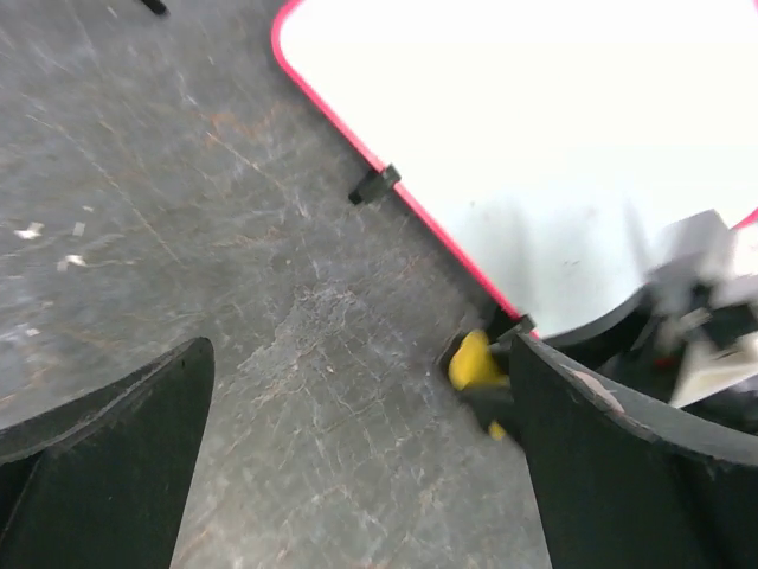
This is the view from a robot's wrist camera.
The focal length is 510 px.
Question: Relative to where the hand is now, is the whiteboard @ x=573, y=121 left or right?
Answer: The answer is right.

Question: What's the along-axis gap between the gripper tips and the whiteboard, in metres?
Answer: 0.241 m ahead.

